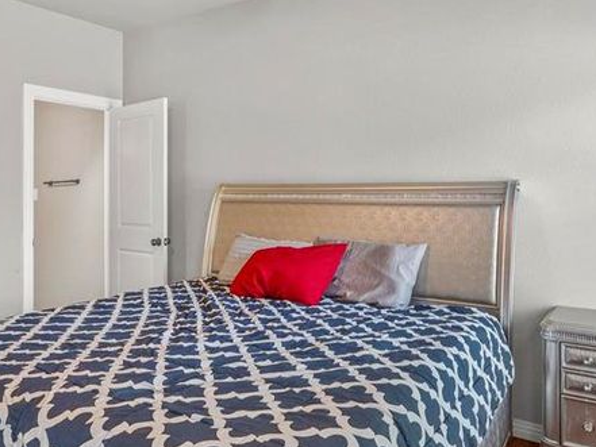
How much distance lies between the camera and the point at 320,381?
5.86 feet

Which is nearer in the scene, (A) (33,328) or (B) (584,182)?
(A) (33,328)

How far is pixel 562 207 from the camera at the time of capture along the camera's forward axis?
3.04 meters

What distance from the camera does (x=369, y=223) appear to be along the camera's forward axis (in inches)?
137

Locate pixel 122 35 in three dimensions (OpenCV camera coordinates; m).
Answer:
(-1.59, -1.69, 4.80)

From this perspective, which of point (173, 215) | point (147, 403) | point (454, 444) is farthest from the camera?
point (173, 215)

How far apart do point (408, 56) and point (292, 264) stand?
4.85 feet

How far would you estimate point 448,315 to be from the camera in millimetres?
2791

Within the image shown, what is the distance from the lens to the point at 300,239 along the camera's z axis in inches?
146

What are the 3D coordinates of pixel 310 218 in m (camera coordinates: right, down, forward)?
(0.07, -0.04, 3.68)

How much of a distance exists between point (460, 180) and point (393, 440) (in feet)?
6.74

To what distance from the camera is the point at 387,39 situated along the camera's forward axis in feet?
11.5

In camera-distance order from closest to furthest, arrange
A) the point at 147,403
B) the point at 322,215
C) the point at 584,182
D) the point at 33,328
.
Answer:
the point at 147,403, the point at 33,328, the point at 584,182, the point at 322,215

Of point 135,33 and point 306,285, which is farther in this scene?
point 135,33

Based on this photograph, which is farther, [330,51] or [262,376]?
[330,51]

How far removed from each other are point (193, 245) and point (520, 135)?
101 inches

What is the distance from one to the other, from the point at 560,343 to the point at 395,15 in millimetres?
2074

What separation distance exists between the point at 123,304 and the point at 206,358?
1026mm

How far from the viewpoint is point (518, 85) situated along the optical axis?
3.12 meters

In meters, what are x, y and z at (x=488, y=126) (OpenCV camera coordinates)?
(1.06, -0.55, 3.22)

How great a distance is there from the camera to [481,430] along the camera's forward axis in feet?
7.33

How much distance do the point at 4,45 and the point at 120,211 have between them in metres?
1.55

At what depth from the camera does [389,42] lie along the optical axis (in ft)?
11.5
